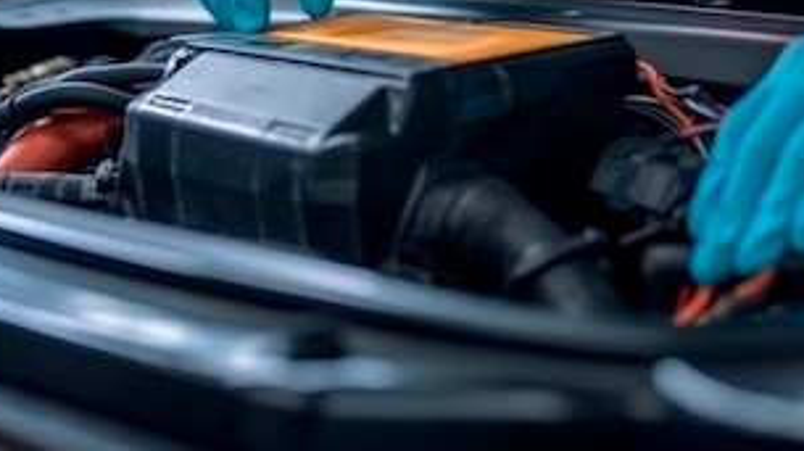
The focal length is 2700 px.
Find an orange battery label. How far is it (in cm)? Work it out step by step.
Location: (430, 38)
Opposite edges: (270, 32), (591, 38)
Span in pixels = √((591 - 270)² + (38 - 32)²) = 321 px
Physical span ≈ 16.7 cm
Distance = focal length × physical span / span in pixels = 2700 × 16.7 / 321 = 140.5 cm
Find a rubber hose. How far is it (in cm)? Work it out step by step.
Location: (507, 243)
Opposite edges: (420, 196), (623, 309)
Span in pixels = √((623 - 420)² + (309 - 196)²) = 232 px
Physical span ≈ 11.0 cm
Distance = focal length × physical span / span in pixels = 2700 × 11.0 / 232 = 128.0 cm
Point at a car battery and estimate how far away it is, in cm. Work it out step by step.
Location: (365, 125)
Opposite edges: (122, 162), (633, 77)
Span in pixels = √((633 - 122)² + (162 - 77)²) = 518 px
Physical span ≈ 25.3 cm
Distance = focal length × physical span / span in pixels = 2700 × 25.3 / 518 = 131.9 cm
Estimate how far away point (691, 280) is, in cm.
126.3
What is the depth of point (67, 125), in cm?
150.1
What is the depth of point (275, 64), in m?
1.35
